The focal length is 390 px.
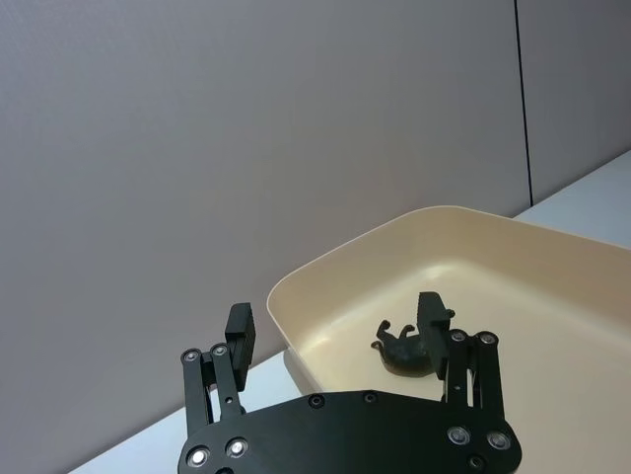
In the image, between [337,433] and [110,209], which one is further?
[110,209]

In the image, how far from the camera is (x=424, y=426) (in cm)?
11.2

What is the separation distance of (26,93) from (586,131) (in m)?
0.69

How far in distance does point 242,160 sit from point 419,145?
21.4 cm

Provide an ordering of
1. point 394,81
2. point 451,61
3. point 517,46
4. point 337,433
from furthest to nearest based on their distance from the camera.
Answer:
1. point 517,46
2. point 451,61
3. point 394,81
4. point 337,433

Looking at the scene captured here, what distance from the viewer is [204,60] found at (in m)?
0.32

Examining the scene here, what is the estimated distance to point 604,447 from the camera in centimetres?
25.1

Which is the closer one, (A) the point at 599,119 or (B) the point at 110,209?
(B) the point at 110,209

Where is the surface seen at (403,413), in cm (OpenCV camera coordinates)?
(2.6, 5.5, 11.7)

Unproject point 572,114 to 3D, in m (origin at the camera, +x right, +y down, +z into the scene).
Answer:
(0.373, -0.171, 0.562)

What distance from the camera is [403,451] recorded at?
0.347 feet

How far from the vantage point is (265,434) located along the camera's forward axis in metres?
0.11

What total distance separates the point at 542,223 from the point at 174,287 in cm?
46.1

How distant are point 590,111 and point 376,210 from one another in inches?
15.78

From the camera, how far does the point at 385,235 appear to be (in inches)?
17.69

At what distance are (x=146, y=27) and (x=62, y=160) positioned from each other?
0.12 m

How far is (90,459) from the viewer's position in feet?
1.16

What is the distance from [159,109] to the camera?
1.039 feet

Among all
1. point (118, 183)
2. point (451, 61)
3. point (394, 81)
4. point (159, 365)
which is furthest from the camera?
point (451, 61)

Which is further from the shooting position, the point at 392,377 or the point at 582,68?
the point at 582,68

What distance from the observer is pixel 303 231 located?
408 mm

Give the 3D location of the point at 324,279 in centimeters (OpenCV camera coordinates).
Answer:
(0.8, 5.3, 42.2)

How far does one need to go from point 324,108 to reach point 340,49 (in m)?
0.06
